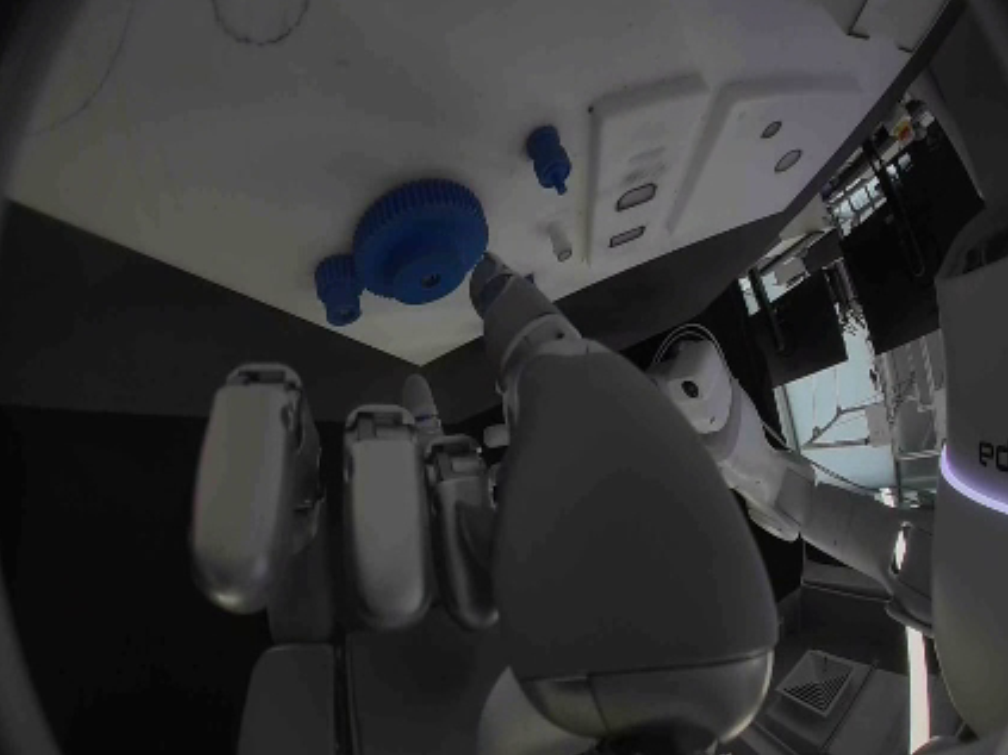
Prompt: Quick check: width of the gear?
Response: Around 5.6 cm across.

Prompt: So how far is the gear from the blue peg?
Response: approx 5.6 cm

Prompt: From the camera, how far is the blue peg?
Response: 10.7 cm.

